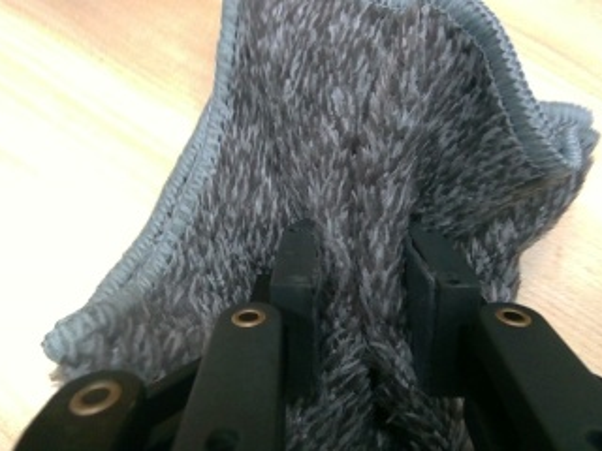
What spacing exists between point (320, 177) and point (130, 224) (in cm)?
6.1

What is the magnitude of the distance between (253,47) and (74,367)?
0.278ft

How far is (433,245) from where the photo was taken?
85 millimetres

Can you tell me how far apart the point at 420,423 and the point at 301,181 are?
0.190ft

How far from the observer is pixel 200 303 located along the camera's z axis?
92 millimetres

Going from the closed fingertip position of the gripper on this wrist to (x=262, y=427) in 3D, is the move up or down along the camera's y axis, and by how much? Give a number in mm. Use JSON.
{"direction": "down", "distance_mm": 17}

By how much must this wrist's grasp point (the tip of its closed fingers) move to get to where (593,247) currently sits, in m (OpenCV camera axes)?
(0.074, 0.000, 0.008)

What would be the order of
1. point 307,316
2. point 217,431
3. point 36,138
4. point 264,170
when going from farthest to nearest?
1. point 36,138
2. point 264,170
3. point 307,316
4. point 217,431

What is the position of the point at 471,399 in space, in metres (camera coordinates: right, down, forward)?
(0.029, 0.030, 0.069)

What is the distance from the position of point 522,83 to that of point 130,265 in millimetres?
96

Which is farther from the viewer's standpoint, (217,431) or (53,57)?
(53,57)

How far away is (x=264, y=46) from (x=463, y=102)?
0.170 ft

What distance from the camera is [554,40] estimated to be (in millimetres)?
140

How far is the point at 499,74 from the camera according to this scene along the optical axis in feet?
0.291

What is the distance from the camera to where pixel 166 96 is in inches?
5.29

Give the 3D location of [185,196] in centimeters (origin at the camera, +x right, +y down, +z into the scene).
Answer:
(-2.7, -0.7, 9.6)

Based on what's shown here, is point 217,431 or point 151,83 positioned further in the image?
point 151,83

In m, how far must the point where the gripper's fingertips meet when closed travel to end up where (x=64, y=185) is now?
0.089

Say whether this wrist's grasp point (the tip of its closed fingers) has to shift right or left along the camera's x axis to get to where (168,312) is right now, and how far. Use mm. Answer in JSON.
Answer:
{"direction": "left", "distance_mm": 44}

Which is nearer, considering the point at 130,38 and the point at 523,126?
the point at 523,126

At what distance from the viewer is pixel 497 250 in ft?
0.305

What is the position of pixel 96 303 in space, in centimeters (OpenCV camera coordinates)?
(-4.4, 1.7, 9.0)

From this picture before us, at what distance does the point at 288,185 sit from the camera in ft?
0.323

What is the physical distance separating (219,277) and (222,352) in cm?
3.3

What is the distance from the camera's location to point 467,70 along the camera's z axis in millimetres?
91

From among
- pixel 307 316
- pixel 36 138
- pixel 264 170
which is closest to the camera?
pixel 307 316

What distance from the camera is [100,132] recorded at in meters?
0.131
